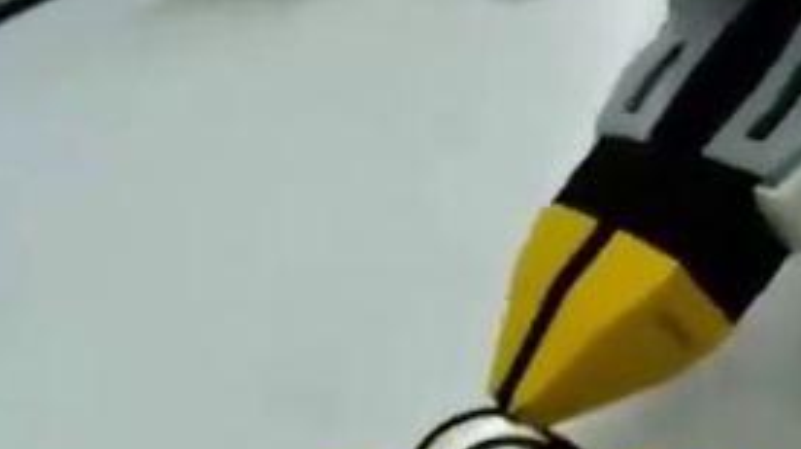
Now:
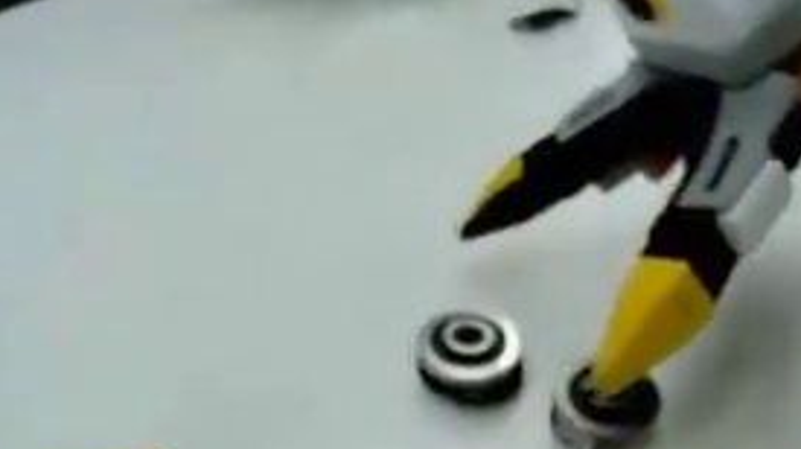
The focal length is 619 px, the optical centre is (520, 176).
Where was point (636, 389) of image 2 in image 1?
out of view
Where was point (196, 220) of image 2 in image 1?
[106, 296]
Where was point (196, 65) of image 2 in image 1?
[124, 82]
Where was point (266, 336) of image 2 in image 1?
out of view
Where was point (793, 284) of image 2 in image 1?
out of view
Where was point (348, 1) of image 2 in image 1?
out of view
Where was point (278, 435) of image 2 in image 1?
out of view
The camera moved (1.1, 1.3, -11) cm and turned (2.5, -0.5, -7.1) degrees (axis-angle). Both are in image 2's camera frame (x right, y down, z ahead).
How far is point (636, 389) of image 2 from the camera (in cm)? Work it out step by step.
Match in image 1: out of view, so can't triangulate
Estimated depth ≈ 22.3 cm
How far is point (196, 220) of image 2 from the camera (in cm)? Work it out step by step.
Match in image 1: (106, 296)
Lens distortion: too large to triangulate
Estimated depth ≈ 32.2 cm
